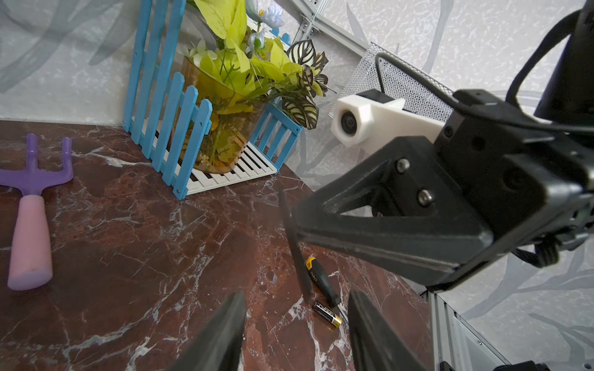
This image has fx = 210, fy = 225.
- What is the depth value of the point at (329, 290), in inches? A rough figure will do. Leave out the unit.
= 14
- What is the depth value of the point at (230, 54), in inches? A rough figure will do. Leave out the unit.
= 13
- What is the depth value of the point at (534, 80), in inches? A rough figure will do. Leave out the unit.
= 17
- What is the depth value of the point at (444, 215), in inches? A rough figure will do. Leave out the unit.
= 4
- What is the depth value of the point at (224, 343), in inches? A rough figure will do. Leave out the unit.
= 3
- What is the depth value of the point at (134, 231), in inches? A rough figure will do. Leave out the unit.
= 11
